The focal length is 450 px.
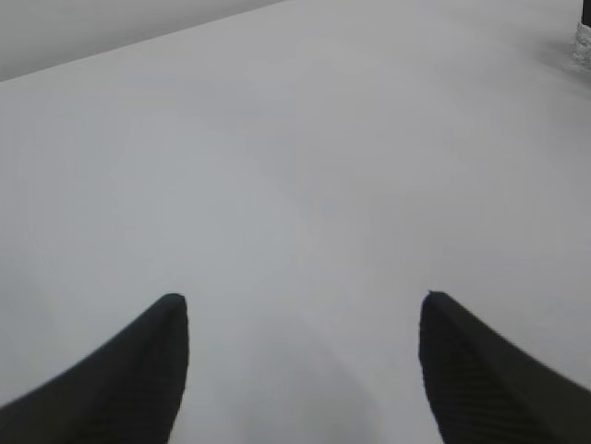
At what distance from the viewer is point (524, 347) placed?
0.562ft

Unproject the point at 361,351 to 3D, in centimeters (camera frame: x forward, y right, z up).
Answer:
(17.1, 2.5, -5.4)

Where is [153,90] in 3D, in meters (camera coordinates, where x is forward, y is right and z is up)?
(0.326, -0.101, 0.083)

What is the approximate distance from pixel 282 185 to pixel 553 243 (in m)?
0.133

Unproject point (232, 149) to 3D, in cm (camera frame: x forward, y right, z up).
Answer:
(27.1, -3.8, 3.4)

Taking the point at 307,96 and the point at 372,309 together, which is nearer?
the point at 372,309

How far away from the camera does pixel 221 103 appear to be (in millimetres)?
311

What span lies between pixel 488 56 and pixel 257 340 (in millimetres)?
293

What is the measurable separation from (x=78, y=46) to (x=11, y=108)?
0.330ft

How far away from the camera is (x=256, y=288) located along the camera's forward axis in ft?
0.639

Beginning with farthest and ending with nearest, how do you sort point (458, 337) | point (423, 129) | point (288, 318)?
point (423, 129) → point (288, 318) → point (458, 337)

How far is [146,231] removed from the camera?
0.727 feet

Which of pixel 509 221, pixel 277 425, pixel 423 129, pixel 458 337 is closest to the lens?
pixel 458 337

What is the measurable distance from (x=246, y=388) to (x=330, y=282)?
0.185 feet

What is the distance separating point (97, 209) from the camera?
23.4 cm

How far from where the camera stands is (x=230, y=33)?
1.299ft

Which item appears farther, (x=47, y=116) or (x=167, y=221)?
(x=47, y=116)

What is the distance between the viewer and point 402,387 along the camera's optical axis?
0.161 meters

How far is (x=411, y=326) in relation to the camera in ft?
0.586

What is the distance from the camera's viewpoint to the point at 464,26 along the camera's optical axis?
0.398 metres

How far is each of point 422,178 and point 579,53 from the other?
0.676ft

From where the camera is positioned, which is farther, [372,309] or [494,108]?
[494,108]

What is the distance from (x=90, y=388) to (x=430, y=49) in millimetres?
359
